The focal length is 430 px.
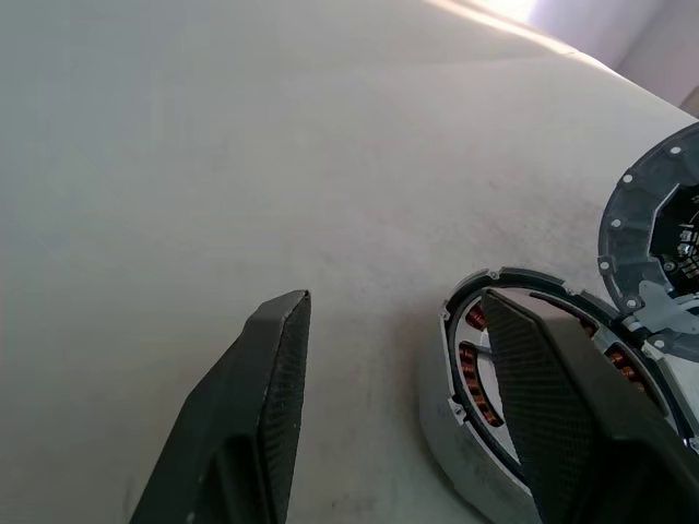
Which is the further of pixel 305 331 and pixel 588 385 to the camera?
pixel 305 331

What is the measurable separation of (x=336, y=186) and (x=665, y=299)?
150mm

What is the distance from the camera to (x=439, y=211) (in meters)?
0.237

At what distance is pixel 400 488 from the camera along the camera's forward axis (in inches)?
4.75

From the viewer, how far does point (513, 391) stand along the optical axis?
0.084 meters

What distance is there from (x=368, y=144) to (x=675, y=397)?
0.195 m

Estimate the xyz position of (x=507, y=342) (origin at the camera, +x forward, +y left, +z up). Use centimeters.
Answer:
(8.9, -3.3, -1.6)

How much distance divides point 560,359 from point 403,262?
131 millimetres

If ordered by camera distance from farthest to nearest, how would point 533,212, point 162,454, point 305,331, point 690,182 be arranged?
point 533,212 → point 690,182 → point 305,331 → point 162,454

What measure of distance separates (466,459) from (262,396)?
78 millimetres

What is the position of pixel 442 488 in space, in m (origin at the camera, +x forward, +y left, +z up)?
(0.124, -0.027, -0.066)

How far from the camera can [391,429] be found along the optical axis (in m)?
0.133

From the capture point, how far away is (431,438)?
0.427ft

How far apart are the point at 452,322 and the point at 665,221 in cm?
9.1

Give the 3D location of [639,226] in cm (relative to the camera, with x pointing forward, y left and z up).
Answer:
(15.7, -10.7, 1.4)

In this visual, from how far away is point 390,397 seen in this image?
14.1cm

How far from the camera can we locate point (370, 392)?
0.140 meters

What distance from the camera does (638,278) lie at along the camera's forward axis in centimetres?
15.8

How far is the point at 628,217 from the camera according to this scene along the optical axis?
16.0cm

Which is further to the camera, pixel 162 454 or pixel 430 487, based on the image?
pixel 430 487

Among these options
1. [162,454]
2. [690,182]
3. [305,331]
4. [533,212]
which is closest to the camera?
[162,454]

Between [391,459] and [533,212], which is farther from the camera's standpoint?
[533,212]

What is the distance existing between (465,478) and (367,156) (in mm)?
183
